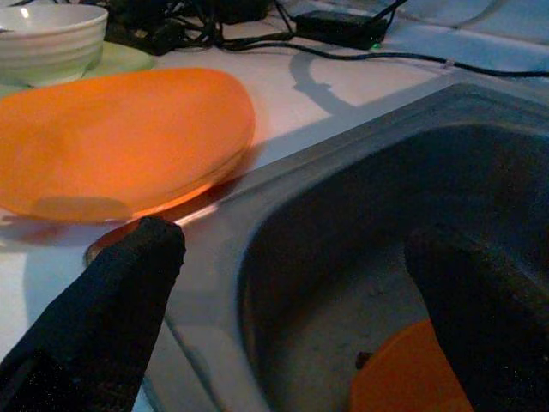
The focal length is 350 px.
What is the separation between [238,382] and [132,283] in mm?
101

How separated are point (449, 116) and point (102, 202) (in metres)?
0.321

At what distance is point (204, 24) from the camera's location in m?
0.531

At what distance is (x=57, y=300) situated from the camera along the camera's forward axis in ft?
0.212

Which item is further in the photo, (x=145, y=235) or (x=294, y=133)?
(x=294, y=133)

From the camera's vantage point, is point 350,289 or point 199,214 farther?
point 350,289

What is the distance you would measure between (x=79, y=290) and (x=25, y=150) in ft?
0.898

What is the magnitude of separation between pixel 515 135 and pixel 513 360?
33.3 cm

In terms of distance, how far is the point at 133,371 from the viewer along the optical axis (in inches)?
2.78

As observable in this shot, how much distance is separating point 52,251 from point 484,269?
8.92 inches

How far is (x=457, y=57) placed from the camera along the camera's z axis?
0.436 meters

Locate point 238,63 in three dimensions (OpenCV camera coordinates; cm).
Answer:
(-4.7, -18.9, 47.1)

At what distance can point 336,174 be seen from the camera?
10.87 inches

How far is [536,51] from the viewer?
0.379 m

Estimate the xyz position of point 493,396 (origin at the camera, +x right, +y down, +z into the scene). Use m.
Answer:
(0.045, 0.040, 0.069)

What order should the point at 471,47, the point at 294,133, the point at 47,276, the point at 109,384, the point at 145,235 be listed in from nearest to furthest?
the point at 109,384
the point at 145,235
the point at 47,276
the point at 294,133
the point at 471,47

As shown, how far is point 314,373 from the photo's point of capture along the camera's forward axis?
0.316 metres

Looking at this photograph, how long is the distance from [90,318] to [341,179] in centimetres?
24.3

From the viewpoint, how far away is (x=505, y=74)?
39.8cm

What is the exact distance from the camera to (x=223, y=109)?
32.9 centimetres

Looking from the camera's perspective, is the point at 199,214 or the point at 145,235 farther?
the point at 199,214

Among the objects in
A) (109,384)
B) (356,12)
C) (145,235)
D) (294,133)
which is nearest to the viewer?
(109,384)

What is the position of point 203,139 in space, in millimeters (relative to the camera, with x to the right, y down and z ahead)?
(-59, -52, 291)
